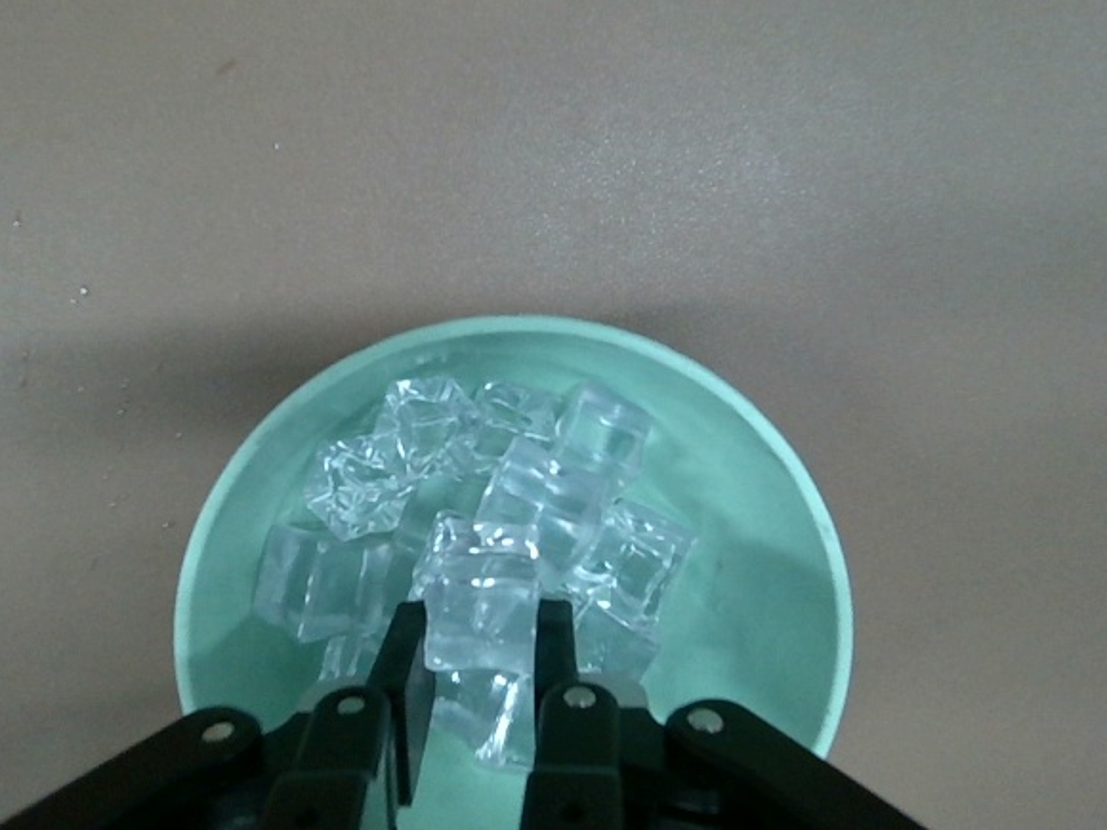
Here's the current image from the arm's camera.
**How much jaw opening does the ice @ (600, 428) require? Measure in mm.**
Approximately 20 millimeters.

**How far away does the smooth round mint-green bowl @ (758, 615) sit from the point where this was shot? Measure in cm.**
It's about 16.6 centimeters away.

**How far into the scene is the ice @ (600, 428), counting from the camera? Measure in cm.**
I'd say 16.8 centimeters.

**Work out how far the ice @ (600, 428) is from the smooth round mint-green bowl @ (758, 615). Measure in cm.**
They're about 5.5 centimeters apart.

